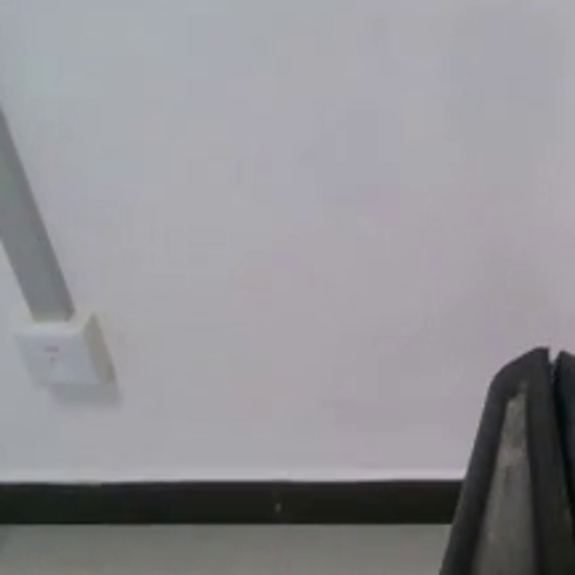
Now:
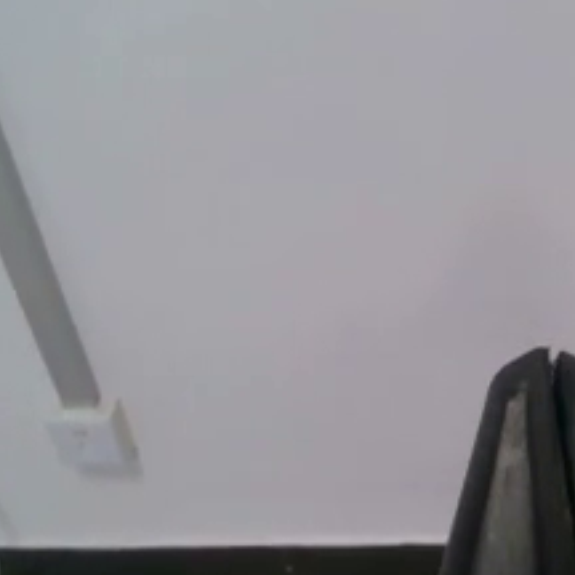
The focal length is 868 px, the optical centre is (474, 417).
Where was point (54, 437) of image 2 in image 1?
[24, 354]
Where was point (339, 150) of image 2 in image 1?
[329, 19]
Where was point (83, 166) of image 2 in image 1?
[50, 36]
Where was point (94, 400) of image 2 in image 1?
[67, 313]
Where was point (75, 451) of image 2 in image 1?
[47, 368]
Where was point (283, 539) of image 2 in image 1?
[272, 474]
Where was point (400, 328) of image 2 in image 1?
[396, 231]
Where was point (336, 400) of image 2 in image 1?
[328, 314]
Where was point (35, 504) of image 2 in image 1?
[7, 434]
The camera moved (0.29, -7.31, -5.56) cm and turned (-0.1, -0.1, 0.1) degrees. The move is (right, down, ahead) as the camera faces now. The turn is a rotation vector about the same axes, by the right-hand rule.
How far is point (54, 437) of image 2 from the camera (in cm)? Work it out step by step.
Same point in image 1: (24, 354)
Lens distortion: small
With the camera's turn undone = (24, 354) rotated by (0.1, 0.1, -0.1) degrees = (26, 353)
Disparity in y = 353 - 437 = -84 px
Pixels from centre = 353 - 417 = -64 px
Depth = (focal length × move down - pixels from centre × move ahead) / disparity = (868 × (-7.31) - (-64) × (-5.56)) / (-84) = (-6345.08 - 355.84) / (-84) = -6700.92 / (-84) = 79.8 cm
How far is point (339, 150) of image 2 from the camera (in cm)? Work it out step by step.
Same point in image 1: (329, 19)
Lens distortion: small
With the camera's turn undone = (329, 19) rotated by (0.1, 0.1, -0.1) degrees = (330, 18)
Disparity in y = 18 - 150 = -132 px
Pixels from centre = 18 - 417 = -399 px
Depth = (focal length × move down - pixels from centre × move ahead) / disparity = (868 × (-7.31) - (-399) × (-5.56)) / (-132) = (-6345.08 - 2218.44) / (-132) = -8563.52 / (-132) = 64.9 cm
